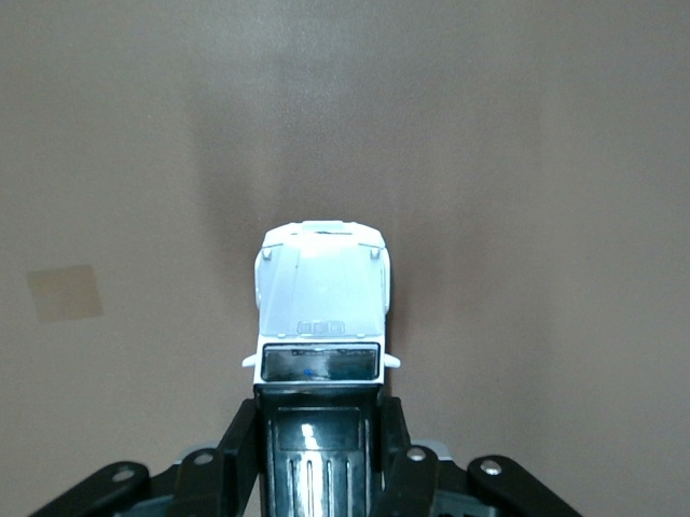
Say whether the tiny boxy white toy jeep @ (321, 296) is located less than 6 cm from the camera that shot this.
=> No.
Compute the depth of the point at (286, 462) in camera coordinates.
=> 13.7 cm.
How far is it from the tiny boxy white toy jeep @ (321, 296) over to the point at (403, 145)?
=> 7.1 cm.
